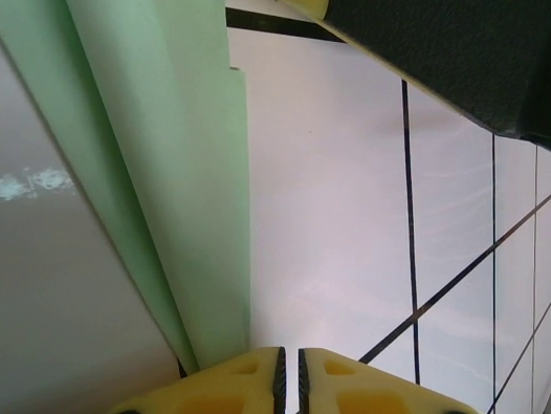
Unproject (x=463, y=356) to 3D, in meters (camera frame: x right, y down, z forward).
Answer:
(0.094, 0.075, 0.202)

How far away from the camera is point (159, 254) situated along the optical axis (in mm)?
79

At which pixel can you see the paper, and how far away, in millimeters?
(152, 150), 76 millimeters

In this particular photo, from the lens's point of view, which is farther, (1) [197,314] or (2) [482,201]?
(2) [482,201]

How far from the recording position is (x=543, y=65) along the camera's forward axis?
0.196 feet

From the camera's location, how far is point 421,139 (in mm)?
155

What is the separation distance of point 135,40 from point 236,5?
0.087 feet

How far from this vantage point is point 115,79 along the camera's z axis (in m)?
0.071

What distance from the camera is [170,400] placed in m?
0.068

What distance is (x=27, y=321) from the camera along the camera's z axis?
2.48 inches

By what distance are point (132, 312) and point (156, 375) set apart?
0.047 feet

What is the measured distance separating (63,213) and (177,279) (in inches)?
0.98

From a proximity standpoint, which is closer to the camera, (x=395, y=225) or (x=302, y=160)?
(x=302, y=160)

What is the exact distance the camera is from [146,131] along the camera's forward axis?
7.5 cm

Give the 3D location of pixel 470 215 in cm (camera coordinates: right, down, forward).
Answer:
(9.5, 0.4, 19.9)

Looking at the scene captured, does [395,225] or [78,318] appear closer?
[78,318]

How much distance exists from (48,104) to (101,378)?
46 millimetres

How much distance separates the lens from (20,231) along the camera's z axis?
62 mm
